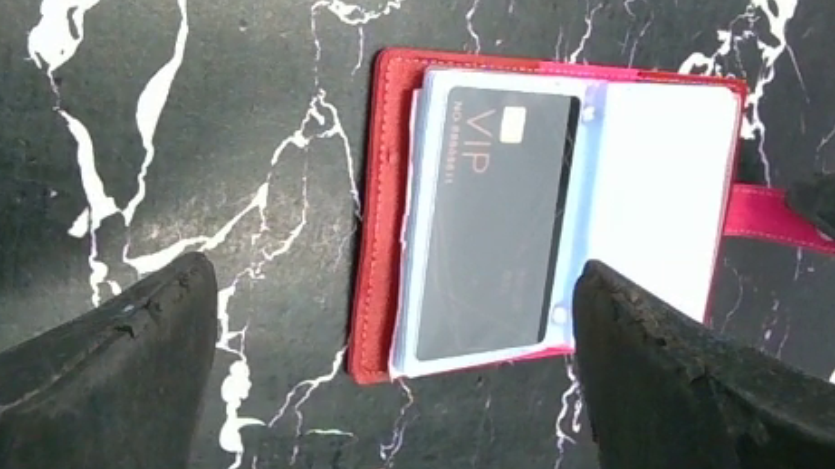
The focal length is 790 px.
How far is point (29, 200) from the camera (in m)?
0.19
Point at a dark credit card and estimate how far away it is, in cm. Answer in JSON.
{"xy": [506, 151], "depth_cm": 24.3}
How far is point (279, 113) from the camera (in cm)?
21.8
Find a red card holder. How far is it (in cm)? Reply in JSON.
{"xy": [756, 218], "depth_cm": 31.1}
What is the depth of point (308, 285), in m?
0.23
